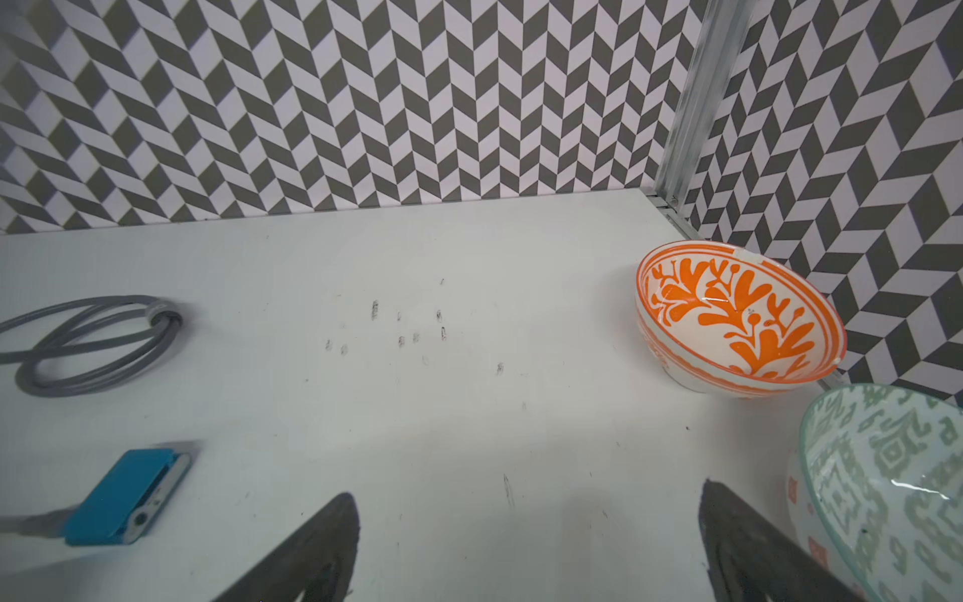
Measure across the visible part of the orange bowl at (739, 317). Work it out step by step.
True size ≈ 12.7 cm
Edges: (636, 308), (846, 334)
Size in the image = √((846 − 636)² + (334 − 308)²) = 212 px
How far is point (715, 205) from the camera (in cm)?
38.6
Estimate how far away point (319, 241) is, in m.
0.35
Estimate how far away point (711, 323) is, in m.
0.27
